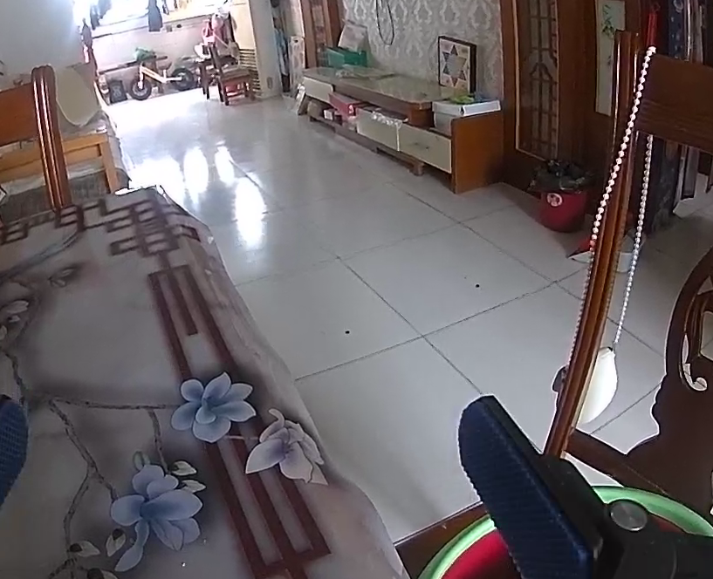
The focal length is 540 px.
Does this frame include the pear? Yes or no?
no
